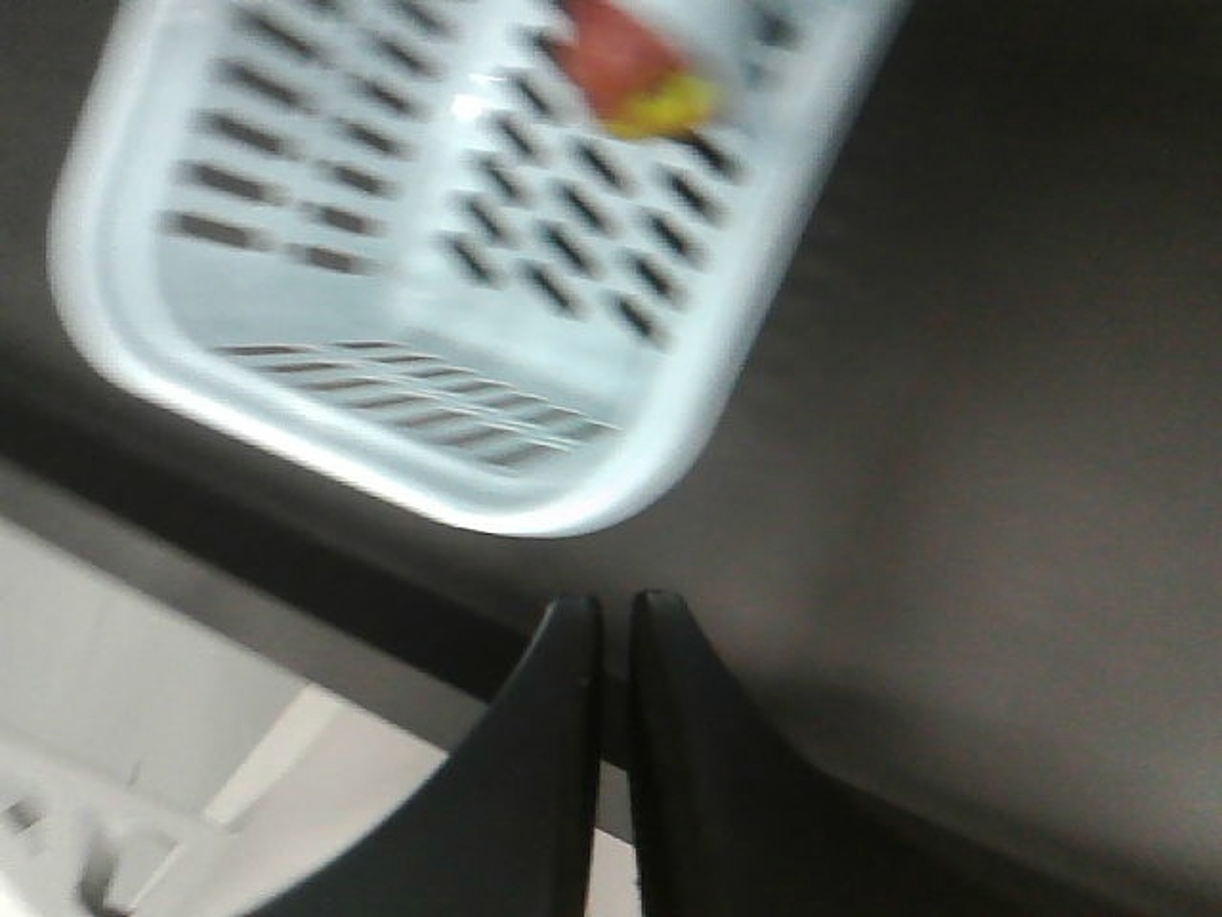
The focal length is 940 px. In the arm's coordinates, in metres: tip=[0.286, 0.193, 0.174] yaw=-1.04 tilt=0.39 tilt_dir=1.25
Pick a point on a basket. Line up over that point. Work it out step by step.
Basket: pixel (354, 237)
Spot straight below the gripper: (775, 461)
Gap right in the picture ≈ -0.166 m
Gap up in the picture ≈ 0.085 m
Picture right, in the arm's axes = (cos(yaw), sin(yaw)) = (cos(-1.04), sin(-1.04)) = (0.506, -0.862)
Picture up, in the arm's axes = (-sin(yaw), cos(yaw)) = (0.862, 0.506)
Move = gap right · picture right + gap up · picture up = -0.166 · (0.506, -0.862) + 0.085 · (0.862, 0.506) = (-0.011, 0.186) m
Goal = tip + move = (0.286, 0.193) + (-0.011, 0.186) = (0.275, 0.379) m
Distance to move = √((-0.011)² + 0.186²) = 0.186 m
Lined up before the move (within 0.02 m)? 0.186 ≥ 0.02, so no
